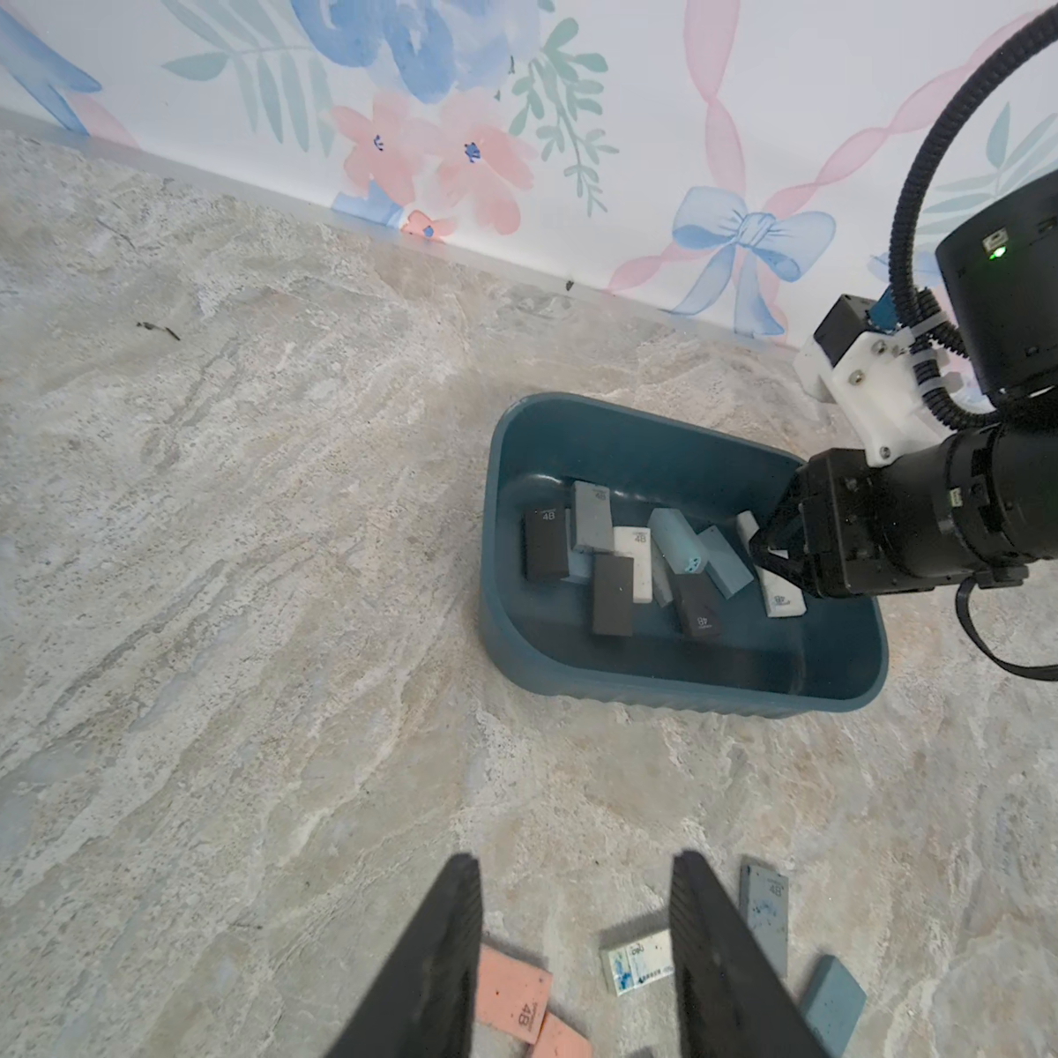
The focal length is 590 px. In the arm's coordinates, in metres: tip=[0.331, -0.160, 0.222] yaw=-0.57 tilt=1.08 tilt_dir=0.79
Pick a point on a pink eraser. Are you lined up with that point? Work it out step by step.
Pink eraser: at (516, 992)
Spot straight below the gripper: (410, 919)
Gap right in the picture ~ 0.047 m
Gap up in the picture ~ -0.025 m
Picture right, in the arm's axes = (cos(yaw), sin(yaw)) = (cos(-0.57), sin(-0.57)) = (0.842, -0.540)
Picture up, in the arm's axes = (-sin(yaw), cos(yaw)) = (0.540, 0.842)
Move = gap right * picture right + gap up * picture up = 0.047 * (0.842, -0.540) + (-0.025) * (0.540, 0.842) = (0.026, -0.046) m
New position = tip + move = (0.331, -0.160) + (0.026, -0.046) = (0.357, -0.206) m
Length of the move = sqrt(0.026**2 + (-0.046)**2) = 0.053 m
Lined up (within 0.02 m)? 0.053 >= 0.02, so no
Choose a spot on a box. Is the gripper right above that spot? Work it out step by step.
Box: at (659, 688)
Spot straight below the gripper: (410, 919)
Gap right in the picture ~ 0.093 m
Gap up in the picture ~ 0.086 m
Picture right, in the arm's axes = (cos(yaw), sin(yaw)) = (cos(-0.57), sin(-0.57)) = (0.842, -0.540)
Picture up, in the arm's axes = (-sin(yaw), cos(yaw)) = (0.540, 0.842)
Move = gap right * picture right + gap up * picture up = 0.093 * (0.842, -0.540) + 0.086 * (0.540, 0.842) = (0.125, 0.022) m
New position = tip + move = (0.331, -0.160) + (0.125, 0.022) = (0.456, -0.138) m
Length of the move = sqrt(0.125**2 + 0.022**2) = 0.127 m
Lined up (within 0.02 m)? 0.127 >= 0.02, so no
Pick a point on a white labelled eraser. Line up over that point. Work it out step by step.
White labelled eraser: at (640, 958)
Spot straight below the gripper: (410, 919)
Gap right in the picture ~ 0.105 m
Gap up in the picture ~ -0.014 m
Picture right, in the arm's axes = (cos(yaw), sin(yaw)) = (cos(-0.57), sin(-0.57)) = (0.842, -0.540)
Picture up, in the arm's axes = (-sin(yaw), cos(yaw)) = (0.540, 0.842)
Move = gap right * picture right + gap up * picture up = 0.105 * (0.842, -0.540) + (-0.014) * (0.540, 0.842) = (0.081, -0.068) m
New position = tip + move = (0.331, -0.160) + (0.081, -0.068) = (0.412, -0.228) m
Length of the move = sqrt(0.081**2 + (-0.068)**2) = 0.106 m
Lined up already (within 0.02 m)? 0.106 >= 0.02, so no
